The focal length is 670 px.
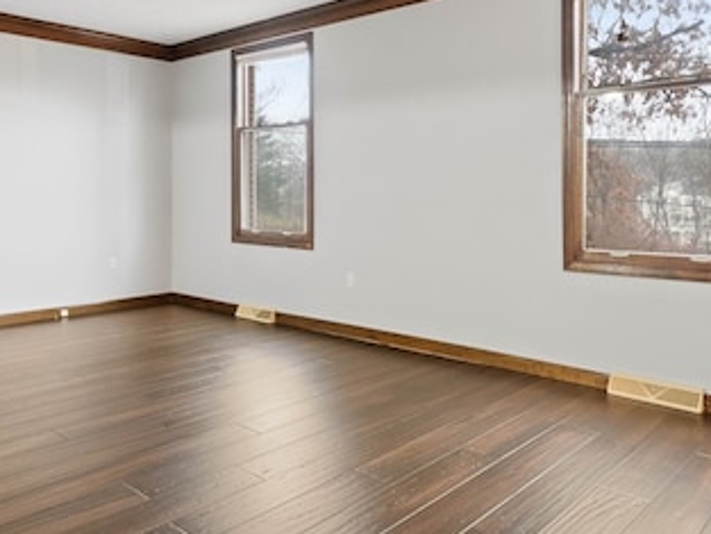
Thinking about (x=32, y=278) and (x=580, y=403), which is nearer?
(x=580, y=403)

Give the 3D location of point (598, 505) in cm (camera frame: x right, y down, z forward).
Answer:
(86, 84, 261)

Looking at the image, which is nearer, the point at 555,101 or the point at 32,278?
the point at 555,101

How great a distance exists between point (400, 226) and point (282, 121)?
1.61m

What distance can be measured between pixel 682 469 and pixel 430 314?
6.88ft

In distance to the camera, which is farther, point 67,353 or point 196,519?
point 67,353

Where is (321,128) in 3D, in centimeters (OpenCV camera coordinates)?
(-29, -114, 540)

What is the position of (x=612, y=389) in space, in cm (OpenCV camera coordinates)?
(142, 66, 400)

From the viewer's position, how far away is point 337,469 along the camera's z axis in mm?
2836

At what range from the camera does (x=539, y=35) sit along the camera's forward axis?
13.6 ft

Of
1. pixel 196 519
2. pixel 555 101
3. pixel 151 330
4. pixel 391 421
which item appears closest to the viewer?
pixel 196 519

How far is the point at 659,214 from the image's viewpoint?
3.87 m

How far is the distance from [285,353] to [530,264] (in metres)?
1.78

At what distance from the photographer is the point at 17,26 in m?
5.29

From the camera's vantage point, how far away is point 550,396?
12.9ft

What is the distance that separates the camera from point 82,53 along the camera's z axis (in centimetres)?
582

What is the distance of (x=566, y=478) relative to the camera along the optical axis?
283 cm

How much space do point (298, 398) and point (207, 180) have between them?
324 centimetres

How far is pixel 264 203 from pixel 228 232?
1.62ft

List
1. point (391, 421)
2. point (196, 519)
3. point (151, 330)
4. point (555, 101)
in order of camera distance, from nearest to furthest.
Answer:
point (196, 519)
point (391, 421)
point (555, 101)
point (151, 330)

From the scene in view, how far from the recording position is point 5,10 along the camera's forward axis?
16.7 ft

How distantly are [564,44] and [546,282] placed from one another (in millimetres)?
1449

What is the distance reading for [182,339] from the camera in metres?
5.16
